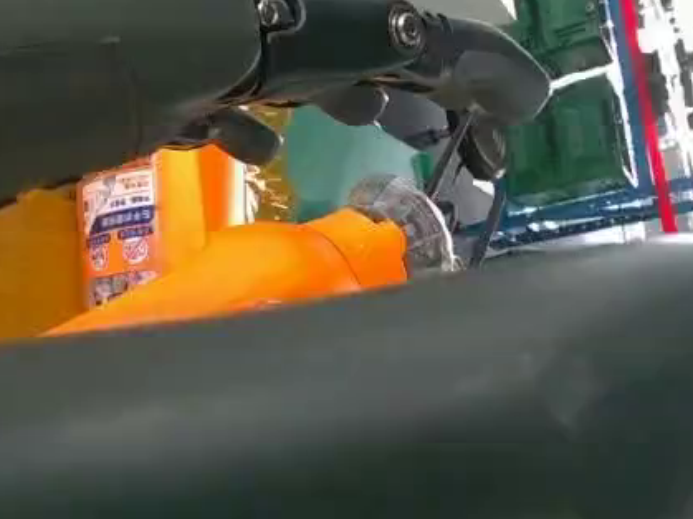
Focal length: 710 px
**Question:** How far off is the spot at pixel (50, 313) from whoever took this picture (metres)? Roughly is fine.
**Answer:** Somewhere near 0.34 m.

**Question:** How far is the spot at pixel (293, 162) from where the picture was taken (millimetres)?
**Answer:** Looks like 577 mm.

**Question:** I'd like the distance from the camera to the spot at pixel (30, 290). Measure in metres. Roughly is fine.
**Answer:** I'd say 0.34 m.

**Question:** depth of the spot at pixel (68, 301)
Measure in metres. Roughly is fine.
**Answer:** 0.35 m, roughly.

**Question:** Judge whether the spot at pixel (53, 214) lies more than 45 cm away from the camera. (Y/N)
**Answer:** N.

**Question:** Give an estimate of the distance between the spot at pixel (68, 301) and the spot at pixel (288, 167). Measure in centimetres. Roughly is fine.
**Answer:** My estimate is 25 cm.

